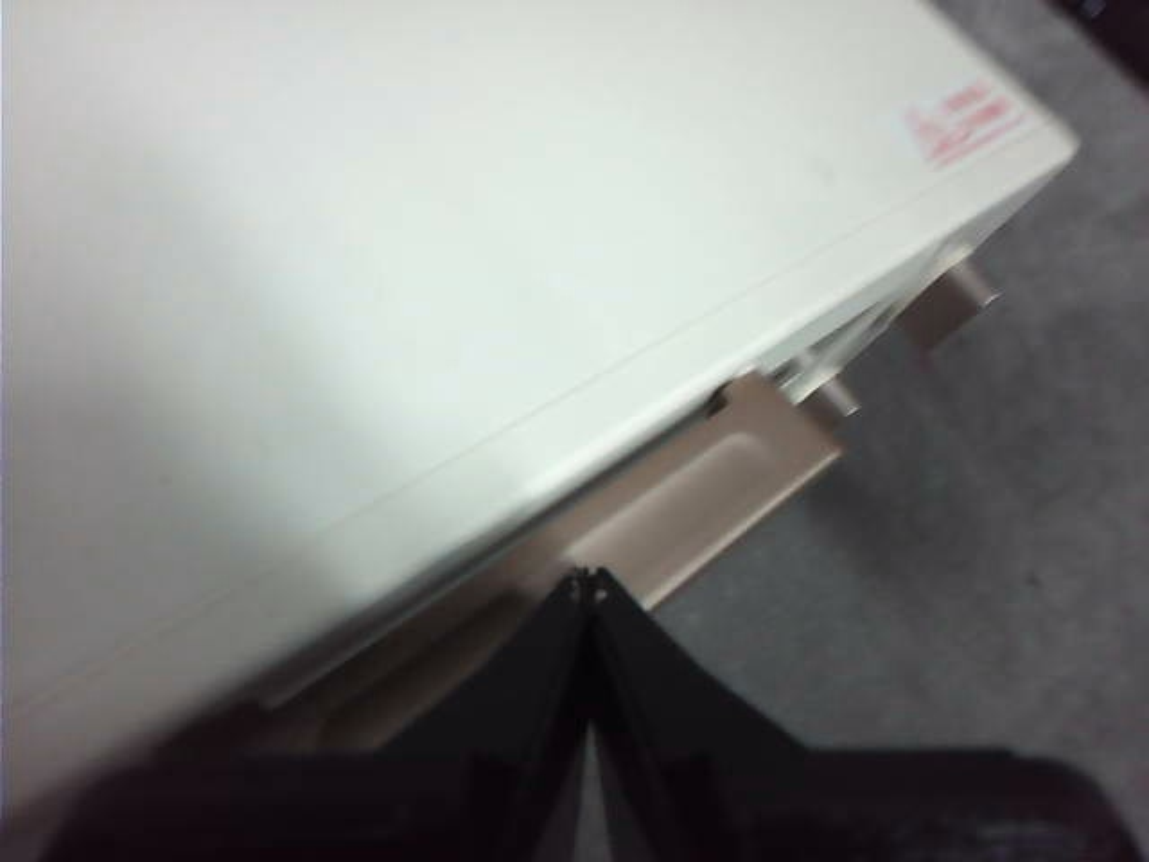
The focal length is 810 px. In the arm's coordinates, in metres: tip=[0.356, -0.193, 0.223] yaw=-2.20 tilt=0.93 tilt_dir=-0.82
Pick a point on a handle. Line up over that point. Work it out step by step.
Handle: pixel (717, 485)
Spot straight below the gripper: (580, 645)
Gap right in the image ≈ 0.029 m
Gap up in the image ≈ 0.036 m
Image right, in the arm's axes = (cos(yaw), sin(yaw)) = (cos(-2.20), sin(-2.20)) = (-0.589, -0.808)
Image up, in the arm's axes = (-sin(yaw), cos(yaw)) = (0.808, -0.589)
Move = gap right × image right + gap up × image up = 0.029 × (-0.589, -0.808) + 0.036 × (0.808, -0.589) = (0.012, -0.045) m
Goal = tip + move = (0.356, -0.193) + (0.012, -0.045) = (0.368, -0.238) m
Distance to move = √(0.012² + (-0.045)²) = 0.047 m
Already lined up (within 0.02 m)? 0.047 ≥ 0.02, so no
